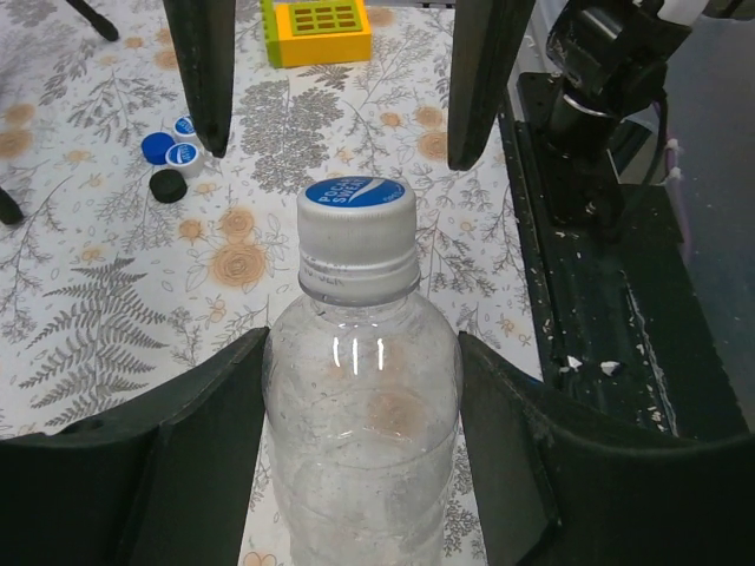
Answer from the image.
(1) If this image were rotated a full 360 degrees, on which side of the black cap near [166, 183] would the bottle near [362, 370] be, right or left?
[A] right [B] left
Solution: A
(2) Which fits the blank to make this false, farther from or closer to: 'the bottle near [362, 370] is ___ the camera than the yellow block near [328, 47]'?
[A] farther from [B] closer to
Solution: A
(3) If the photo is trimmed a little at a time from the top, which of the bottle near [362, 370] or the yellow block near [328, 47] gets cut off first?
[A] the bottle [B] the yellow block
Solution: B
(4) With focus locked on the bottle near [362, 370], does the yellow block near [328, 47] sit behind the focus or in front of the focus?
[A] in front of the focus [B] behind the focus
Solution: B
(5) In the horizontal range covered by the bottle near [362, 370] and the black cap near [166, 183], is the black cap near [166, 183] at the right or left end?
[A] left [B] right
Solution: A
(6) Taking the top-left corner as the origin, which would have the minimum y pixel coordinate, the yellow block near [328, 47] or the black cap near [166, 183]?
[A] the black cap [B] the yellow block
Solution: B
